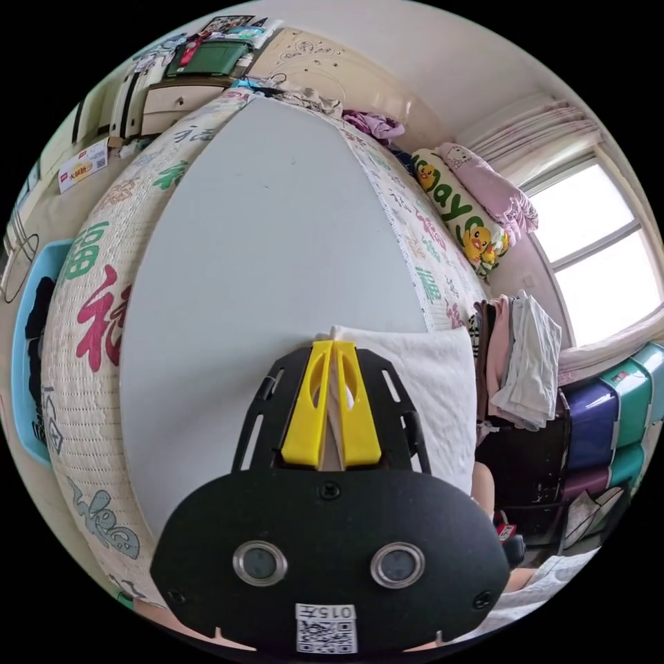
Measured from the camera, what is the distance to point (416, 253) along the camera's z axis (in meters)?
0.512

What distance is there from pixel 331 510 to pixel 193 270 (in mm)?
226

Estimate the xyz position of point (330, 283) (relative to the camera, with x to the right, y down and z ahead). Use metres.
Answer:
(-0.004, -0.075, 0.259)

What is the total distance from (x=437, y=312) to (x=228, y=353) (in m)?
0.484

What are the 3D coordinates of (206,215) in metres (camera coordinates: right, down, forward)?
(-0.164, -0.158, 0.187)

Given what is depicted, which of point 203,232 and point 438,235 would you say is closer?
point 203,232

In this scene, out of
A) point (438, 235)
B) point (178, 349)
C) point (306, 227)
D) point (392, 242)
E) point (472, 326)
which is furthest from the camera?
point (438, 235)

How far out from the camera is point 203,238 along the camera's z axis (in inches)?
7.03

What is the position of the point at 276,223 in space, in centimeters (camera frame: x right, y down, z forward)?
(-8.3, -16.5, 24.4)

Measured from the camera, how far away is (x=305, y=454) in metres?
0.061

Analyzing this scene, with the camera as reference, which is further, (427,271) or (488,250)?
(488,250)

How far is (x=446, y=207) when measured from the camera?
0.972 m

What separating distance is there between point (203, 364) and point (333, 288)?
0.603ft

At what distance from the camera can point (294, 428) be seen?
7.0 cm

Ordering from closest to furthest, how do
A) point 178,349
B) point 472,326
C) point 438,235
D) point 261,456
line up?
point 261,456
point 178,349
point 472,326
point 438,235

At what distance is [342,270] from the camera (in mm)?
281

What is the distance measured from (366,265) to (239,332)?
0.785 feet

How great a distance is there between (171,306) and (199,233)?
0.101 m

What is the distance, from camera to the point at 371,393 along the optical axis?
8.5cm

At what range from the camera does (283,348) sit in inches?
7.66

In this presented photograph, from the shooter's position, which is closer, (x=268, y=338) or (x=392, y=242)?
(x=268, y=338)

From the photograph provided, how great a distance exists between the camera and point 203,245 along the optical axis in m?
0.177

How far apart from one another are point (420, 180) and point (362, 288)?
4.878ft
